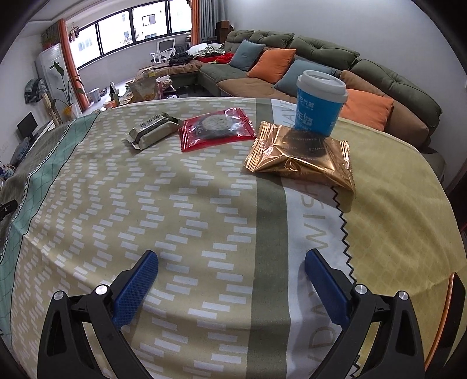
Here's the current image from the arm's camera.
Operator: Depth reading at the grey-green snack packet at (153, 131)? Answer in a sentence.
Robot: The camera is separated from the grey-green snack packet at (153, 131) by 17.0 centimetres.
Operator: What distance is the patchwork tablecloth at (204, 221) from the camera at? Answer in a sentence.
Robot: Along the camera's viewing axis, the patchwork tablecloth at (204, 221) is 12.2 centimetres out.
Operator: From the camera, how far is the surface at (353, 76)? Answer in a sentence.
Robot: The surface at (353, 76) is at a depth of 70.3 centimetres.
